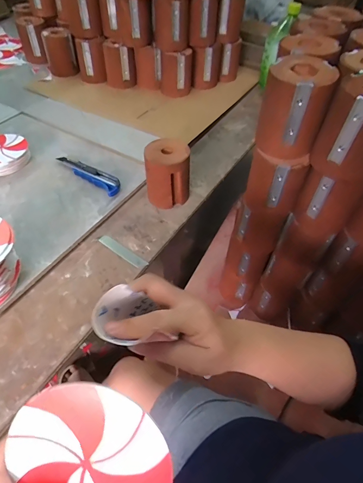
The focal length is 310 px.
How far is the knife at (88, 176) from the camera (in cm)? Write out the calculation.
Opposite edges: (58, 157), (117, 194)
Real span parallel to the image plane ≈ 13.3 cm
Apparent span = sqrt((117 - 58)^2 + (194 - 157)^2) = 70 px
Distance = focal length * real span / apparent span = 310 * 13.3 / 70 = 58.9 cm
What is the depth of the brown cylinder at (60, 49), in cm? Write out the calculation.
Opposite edges: (54, 26), (66, 77)
Real span parallel to the image plane ≈ 14.3 cm
Apparent span = sqrt((66 - 54)^2 + (77 - 26)^2) = 52 px
Distance = focal length * real span / apparent span = 310 * 14.3 / 52 = 85.2 cm
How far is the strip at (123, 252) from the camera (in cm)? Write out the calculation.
Opposite edges: (100, 237), (145, 266)
Real span parallel to the image plane ≈ 8.8 cm
Apparent span = sqrt((145 - 100)^2 + (266 - 237)^2) = 54 px
Distance = focal length * real span / apparent span = 310 * 8.8 / 54 = 50.5 cm
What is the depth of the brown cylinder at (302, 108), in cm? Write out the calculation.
Opposite edges: (312, 57), (274, 159)
Real span parallel to the image plane ≈ 14.0 cm
Apparent span = sqrt((312 - 274)^2 + (159 - 57)^2) = 109 px
Distance = focal length * real span / apparent span = 310 * 14.0 / 109 = 39.8 cm
